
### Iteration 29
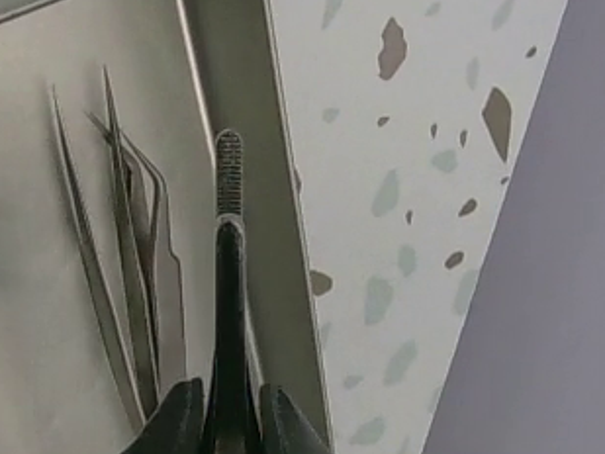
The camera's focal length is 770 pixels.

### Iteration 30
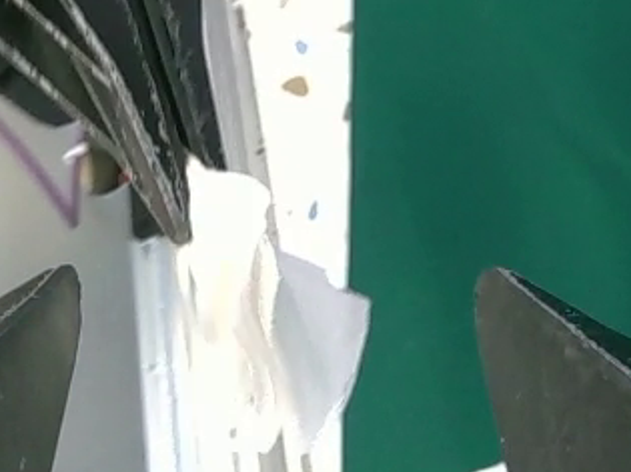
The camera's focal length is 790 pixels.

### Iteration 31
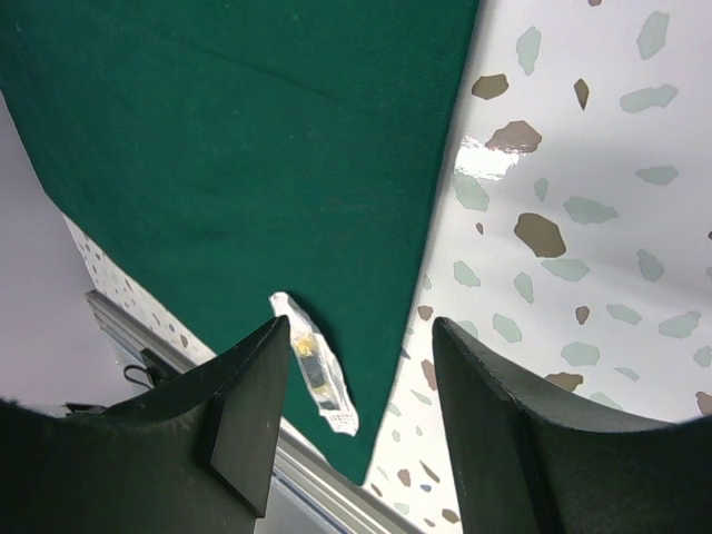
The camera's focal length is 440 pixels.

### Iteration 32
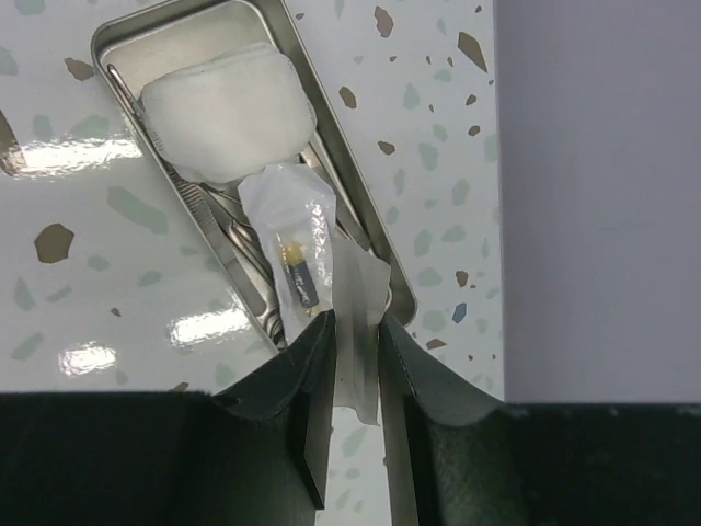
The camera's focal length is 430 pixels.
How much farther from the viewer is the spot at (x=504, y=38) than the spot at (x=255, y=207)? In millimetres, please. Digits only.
98
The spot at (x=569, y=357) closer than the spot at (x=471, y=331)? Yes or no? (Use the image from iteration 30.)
Yes
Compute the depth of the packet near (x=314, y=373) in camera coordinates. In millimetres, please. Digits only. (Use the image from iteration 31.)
317
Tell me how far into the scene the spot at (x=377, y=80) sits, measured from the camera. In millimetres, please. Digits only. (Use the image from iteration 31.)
180
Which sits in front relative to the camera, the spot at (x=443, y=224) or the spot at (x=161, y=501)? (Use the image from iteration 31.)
spot at (x=161, y=501)
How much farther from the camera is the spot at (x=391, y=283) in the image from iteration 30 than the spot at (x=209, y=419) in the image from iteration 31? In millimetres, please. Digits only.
324
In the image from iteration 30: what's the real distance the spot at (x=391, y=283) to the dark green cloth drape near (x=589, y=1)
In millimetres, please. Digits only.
161
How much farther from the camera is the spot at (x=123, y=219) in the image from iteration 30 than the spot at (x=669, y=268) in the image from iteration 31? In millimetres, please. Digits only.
408
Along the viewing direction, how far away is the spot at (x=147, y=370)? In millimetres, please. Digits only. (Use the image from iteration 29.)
200
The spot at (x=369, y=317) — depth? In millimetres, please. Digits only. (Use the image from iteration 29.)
268
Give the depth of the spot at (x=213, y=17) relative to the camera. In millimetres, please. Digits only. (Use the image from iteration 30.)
534
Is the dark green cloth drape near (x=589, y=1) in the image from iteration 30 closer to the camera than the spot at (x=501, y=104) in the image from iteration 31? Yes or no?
No
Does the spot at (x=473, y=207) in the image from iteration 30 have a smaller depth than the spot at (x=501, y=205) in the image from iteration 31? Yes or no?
No
